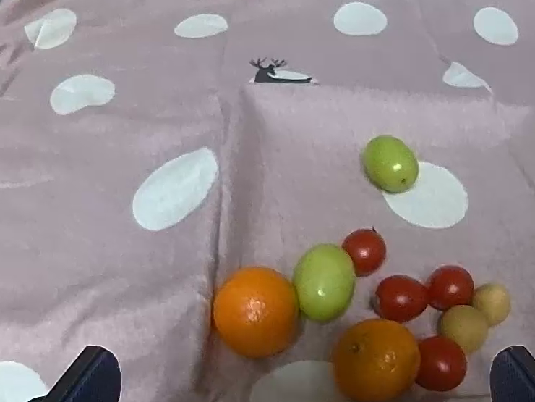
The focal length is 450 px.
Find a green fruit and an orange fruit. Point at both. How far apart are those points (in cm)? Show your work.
Green fruit: pixel (324, 272), depth ≈ 23.8 cm
Orange fruit: pixel (377, 353), depth ≈ 19.9 cm
Difference in the image plane ≈ 4.1 cm
Depth difference = 23.8 - 19.9 = 3.9 cm
Straight-line distance = √(difference in the image plane² + depth difference²) = √(4.1² + 3.9²) = 5.7 cm
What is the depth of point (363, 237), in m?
0.268
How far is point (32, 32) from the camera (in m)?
0.446
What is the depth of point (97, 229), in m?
0.280
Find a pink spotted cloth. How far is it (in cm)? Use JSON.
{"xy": [164, 109], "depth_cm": 38.0}
